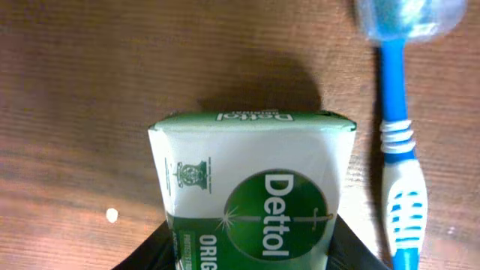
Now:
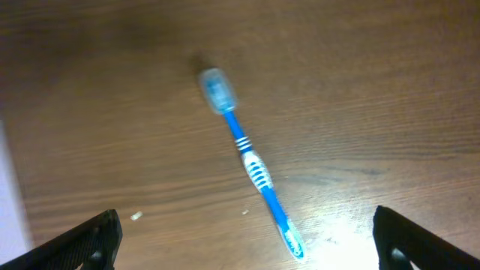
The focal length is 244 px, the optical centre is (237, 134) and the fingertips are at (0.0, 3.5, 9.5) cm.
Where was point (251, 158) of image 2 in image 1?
[412, 181]
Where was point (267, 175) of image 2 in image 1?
[424, 227]
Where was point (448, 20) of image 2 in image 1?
out of view
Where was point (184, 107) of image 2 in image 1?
out of view
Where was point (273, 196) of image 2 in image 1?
[413, 266]
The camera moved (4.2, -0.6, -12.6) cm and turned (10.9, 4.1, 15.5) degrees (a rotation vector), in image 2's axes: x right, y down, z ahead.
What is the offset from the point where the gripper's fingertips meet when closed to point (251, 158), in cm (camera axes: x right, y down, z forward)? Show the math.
Same point in image 1: (412, 181)
Lens distortion: small
Without the rotation = (412, 181) rotated by (-10.9, -4.1, -15.5) degrees = (405, 180)
Shift in x = 405 - 251 = 154 px
Pixels from centre = 405 - 237 = 168 px
Depth = (focal length × move right - pixels from centre × move ahead) / shift = (244 × 4.2 - 168 × (-12.6)) / 154 = (1024.8 - (-2116.8)) / 154 = 3141.6 / 154 = 20.4 cm
Right of the camera = (x - centre x) × depth / focal length = (251 - 237) × 20.4 / 244 = 1.2 cm
Down from the camera = (y - centre y) × depth / focal length = (158 - 134) × 20.4 / 244 = 2.0 cm
Offset = (right, down, depth) - fingertips = (1.2, 2.0, 20.4) - (0.0, 3.5, 9.5) = (1.2, -1.5, 10.9) cm
If I closed now, would that point be between the fingertips? no
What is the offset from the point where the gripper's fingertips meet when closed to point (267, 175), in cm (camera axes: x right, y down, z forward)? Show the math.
Same point in image 1: (424, 227)
Lens distortion: small
Without the rotation = (424, 227) rotated by (-10.9, -4.1, -15.5) degrees = (434, 223)
Shift in x = 434 - 267 = 167 px
Pixels from centre = 434 - 237 = 197 px
Depth = (focal length × move right - pixels from centre × move ahead) / shift = (244 × 4.2 - 197 × (-12.6)) / 167 = (1024.8 - (-2482.2)) / 167 = 3507 / 167 = 21.0 cm
Right of the camera = (x - centre x) × depth / focal length = (267 - 237) × 21.0 / 244 = 2.6 cm
Down from the camera = (y - centre y) × depth / focal length = (175 - 134) × 21.0 / 244 = 3.5 cm
Offset = (right, down, depth) - fingertips = (2.6, 3.5, 21.0) - (0.0, 3.5, 9.5) = (2.6, 0.0, 11.5) cm
If I closed now, would that point be between the fingertips? no
